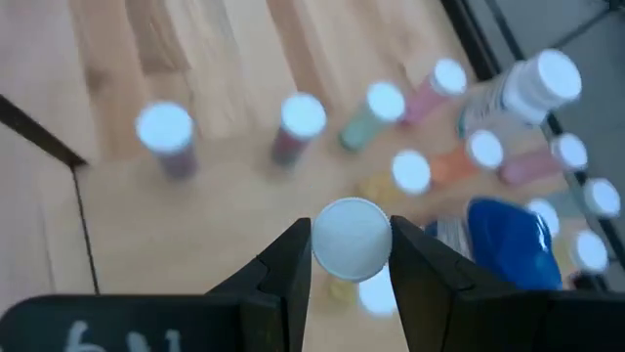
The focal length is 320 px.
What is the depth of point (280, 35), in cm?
32.3
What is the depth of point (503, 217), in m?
0.175
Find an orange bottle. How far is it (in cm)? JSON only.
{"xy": [476, 155], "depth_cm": 21.6}
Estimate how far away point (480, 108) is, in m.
0.271
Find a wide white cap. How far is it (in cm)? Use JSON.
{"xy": [303, 122], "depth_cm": 18.6}
